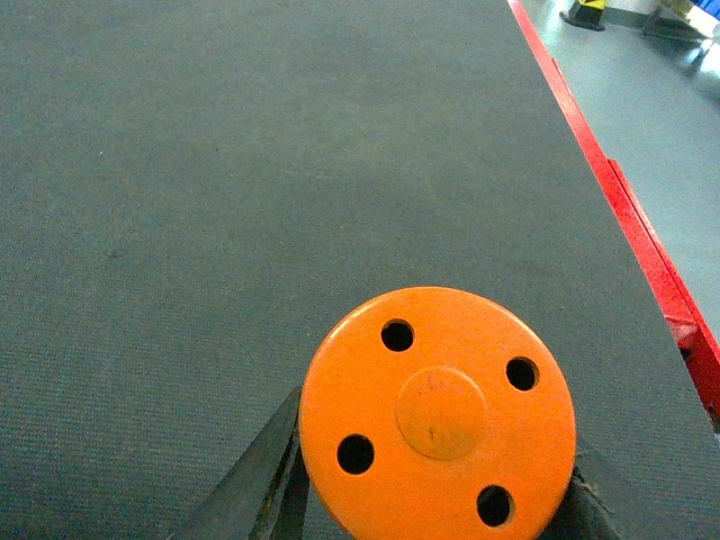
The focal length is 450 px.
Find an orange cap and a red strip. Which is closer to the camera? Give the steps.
Orange cap: at (438, 411), depth ≈ 7.1 cm
Red strip: at (641, 249), depth ≈ 38.9 cm
Compare the depths: 7.1 < 38.9
Answer: orange cap
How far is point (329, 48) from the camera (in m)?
0.552
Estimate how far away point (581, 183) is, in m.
0.437
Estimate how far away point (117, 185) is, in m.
0.328
